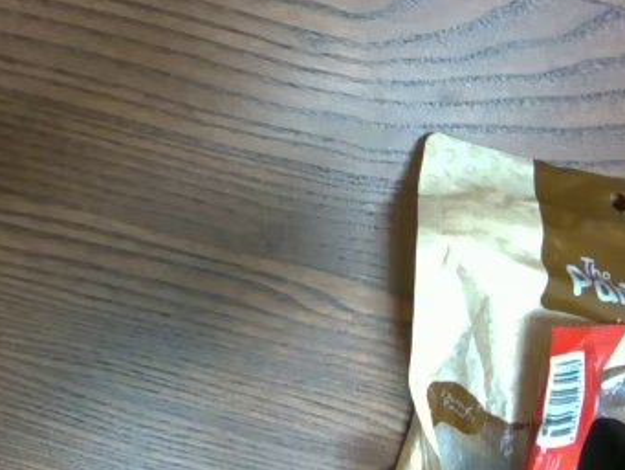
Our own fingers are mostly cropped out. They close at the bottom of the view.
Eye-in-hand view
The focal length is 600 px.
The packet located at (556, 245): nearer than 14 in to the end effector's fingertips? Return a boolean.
True

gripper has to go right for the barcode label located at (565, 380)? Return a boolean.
True

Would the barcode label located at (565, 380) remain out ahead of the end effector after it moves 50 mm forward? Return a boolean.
True

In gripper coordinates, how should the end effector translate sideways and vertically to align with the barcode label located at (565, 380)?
4.5 in right; 2.2 in down

